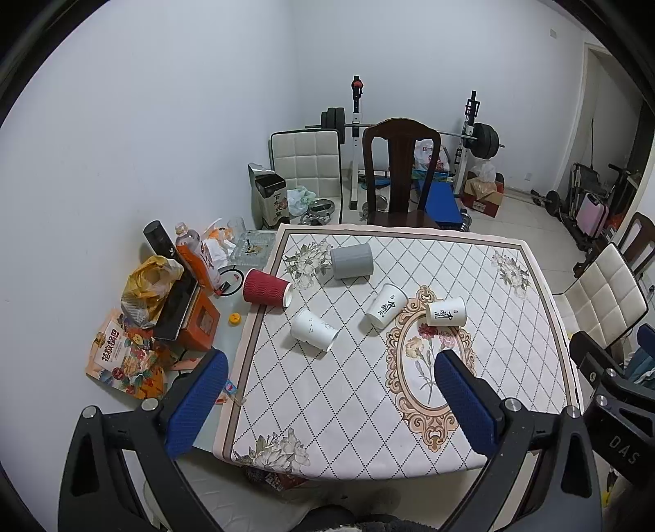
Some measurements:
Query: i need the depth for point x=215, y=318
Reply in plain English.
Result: Point x=215, y=318 lies at roughly 0.602 m from the camera.
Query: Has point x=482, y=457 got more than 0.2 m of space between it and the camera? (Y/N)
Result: Y
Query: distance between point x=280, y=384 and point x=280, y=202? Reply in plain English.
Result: The distance of point x=280, y=384 from point x=280, y=202 is about 0.927 m.
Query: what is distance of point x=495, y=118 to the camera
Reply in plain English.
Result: The depth at point x=495, y=118 is 1.665 m.
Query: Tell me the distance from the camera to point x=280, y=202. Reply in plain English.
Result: Point x=280, y=202 lies at roughly 1.192 m from the camera.
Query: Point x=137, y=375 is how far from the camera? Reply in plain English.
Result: Along the camera's viewing axis, point x=137, y=375 is 0.406 m out.
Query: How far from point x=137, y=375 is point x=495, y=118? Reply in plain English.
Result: Measured in 3D, the distance from point x=495, y=118 to point x=137, y=375 is 2.978 m.
